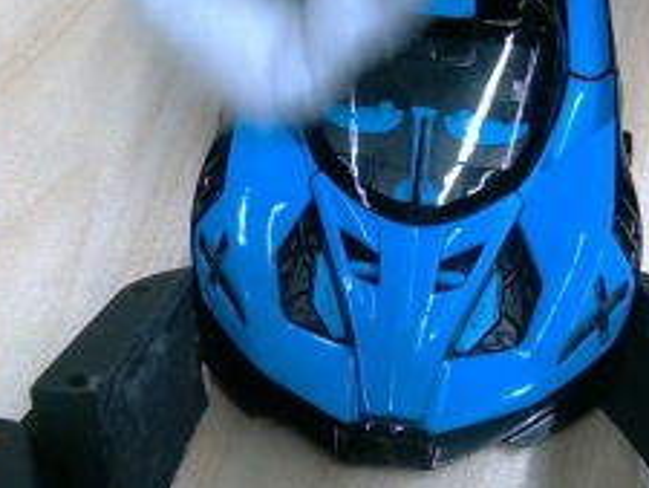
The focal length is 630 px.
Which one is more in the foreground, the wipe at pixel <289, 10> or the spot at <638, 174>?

The wipe at pixel <289, 10>

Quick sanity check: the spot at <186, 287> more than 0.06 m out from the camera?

Yes

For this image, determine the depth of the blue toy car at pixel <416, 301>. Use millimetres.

78 mm

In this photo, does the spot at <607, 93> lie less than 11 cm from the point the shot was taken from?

Yes

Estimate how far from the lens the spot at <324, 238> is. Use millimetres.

81 mm

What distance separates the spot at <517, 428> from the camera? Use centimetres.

7.9 cm

